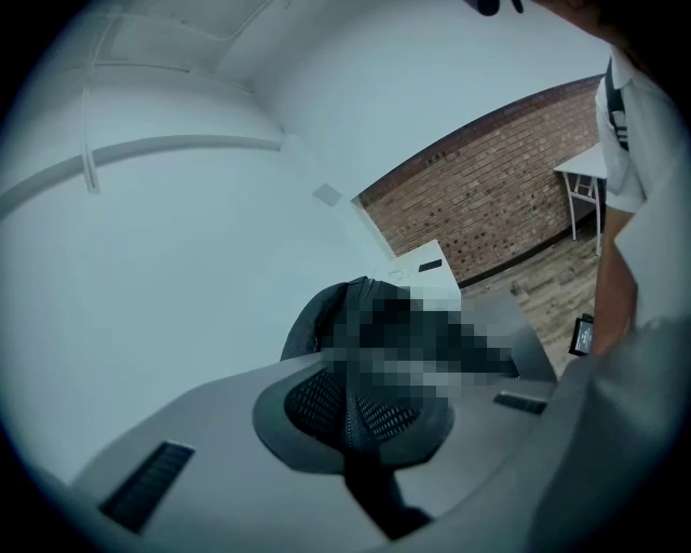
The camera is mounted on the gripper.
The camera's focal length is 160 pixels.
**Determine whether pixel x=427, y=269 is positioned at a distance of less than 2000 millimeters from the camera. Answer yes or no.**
yes

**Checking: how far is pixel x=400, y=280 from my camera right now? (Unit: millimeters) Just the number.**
1097

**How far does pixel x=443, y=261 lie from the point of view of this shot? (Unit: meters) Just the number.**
0.95

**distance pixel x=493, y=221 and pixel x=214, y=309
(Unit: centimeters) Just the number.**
201

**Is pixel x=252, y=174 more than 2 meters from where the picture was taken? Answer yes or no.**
no

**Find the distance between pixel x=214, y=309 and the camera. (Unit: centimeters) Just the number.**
43

